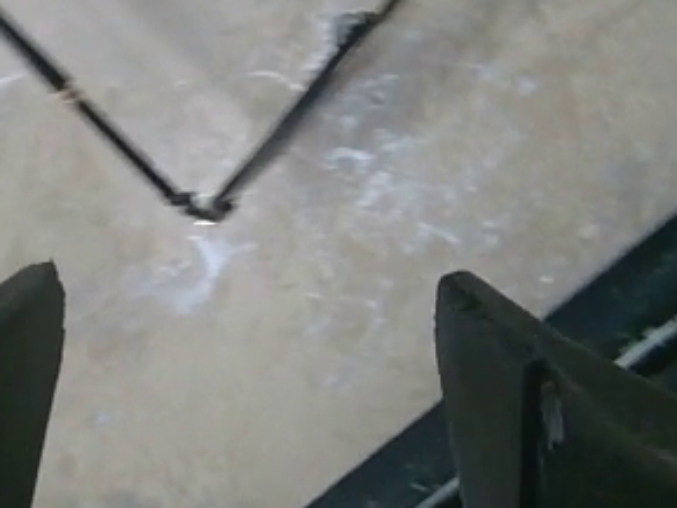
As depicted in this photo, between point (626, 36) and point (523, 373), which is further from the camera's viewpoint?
point (626, 36)

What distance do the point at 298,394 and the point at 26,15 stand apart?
0.14 meters

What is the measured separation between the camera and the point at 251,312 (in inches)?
11.09

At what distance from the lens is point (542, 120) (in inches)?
9.07

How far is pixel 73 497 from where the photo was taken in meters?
0.34

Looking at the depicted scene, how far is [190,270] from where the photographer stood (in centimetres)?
28.1

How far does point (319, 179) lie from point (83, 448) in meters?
0.15

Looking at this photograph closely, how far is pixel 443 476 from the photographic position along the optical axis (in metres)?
0.29

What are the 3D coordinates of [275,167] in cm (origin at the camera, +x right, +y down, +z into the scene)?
(-1.8, -2.4, 25.6)

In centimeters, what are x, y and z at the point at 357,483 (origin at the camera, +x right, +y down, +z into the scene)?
(0.5, 7.4, 30.2)

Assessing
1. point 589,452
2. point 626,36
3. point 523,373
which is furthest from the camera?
point 626,36

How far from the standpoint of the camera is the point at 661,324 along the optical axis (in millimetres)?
264

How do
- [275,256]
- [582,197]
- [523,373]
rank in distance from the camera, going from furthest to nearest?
[275,256], [582,197], [523,373]

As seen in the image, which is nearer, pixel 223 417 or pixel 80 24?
pixel 80 24

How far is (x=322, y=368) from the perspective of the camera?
28.4cm

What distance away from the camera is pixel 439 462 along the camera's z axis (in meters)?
0.29

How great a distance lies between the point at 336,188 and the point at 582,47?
0.244 feet

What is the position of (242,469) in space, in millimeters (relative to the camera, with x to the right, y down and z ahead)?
(-33, 72, 314)

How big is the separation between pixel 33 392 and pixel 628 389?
8.3 centimetres

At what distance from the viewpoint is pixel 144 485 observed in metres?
0.33

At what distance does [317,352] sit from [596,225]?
0.09m
